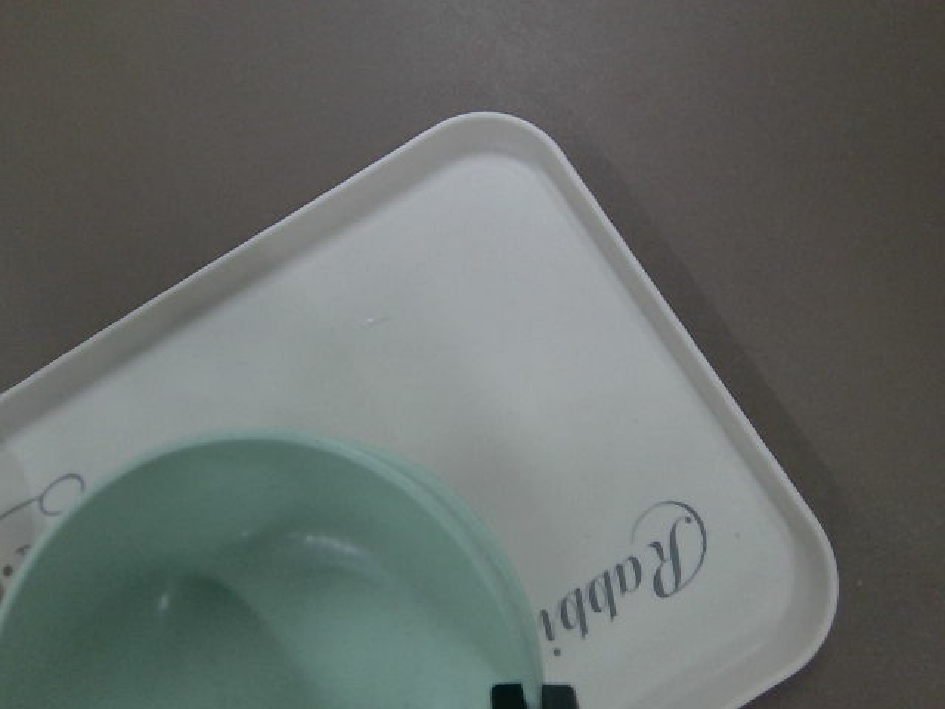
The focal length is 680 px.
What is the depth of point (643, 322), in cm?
24.6
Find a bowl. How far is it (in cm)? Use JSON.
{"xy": [273, 572], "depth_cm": 21.8}
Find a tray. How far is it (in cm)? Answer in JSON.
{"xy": [451, 313], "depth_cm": 25.4}
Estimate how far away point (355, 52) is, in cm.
27.7
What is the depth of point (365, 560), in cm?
21.7
